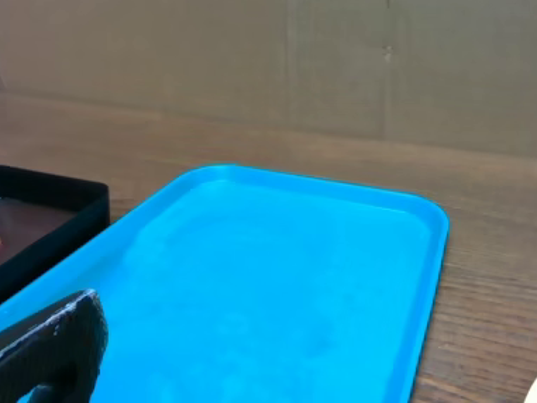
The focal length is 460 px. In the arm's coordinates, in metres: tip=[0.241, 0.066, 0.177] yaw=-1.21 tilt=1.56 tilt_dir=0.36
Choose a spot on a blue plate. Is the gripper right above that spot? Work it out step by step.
Blue plate: at (261, 275)
Going straight down, the gripper lands: below the image
Offset right in the image ≈ -0.056 m
Offset up in the image ≈ 0.229 m
Image right, in the arm's axes = (cos(yaw), sin(yaw)) = (cos(-1.21), sin(-1.21)) = (0.353, -0.936)
Image up, in the arm's axes = (-sin(yaw), cos(yaw)) = (0.936, 0.353)
Move = offset right × image right + offset up × image up = -0.056 × (0.353, -0.936) + 0.229 × (0.936, 0.353) = (0.195, 0.133) m
Goal = tip + move = (0.241, 0.066) + (0.195, 0.133) = (0.436, 0.199) m
Distance to move = √(0.195² + 0.133²) = 0.236 m
Lined up (within 0.02 m)? 0.236 ≥ 0.02, so no
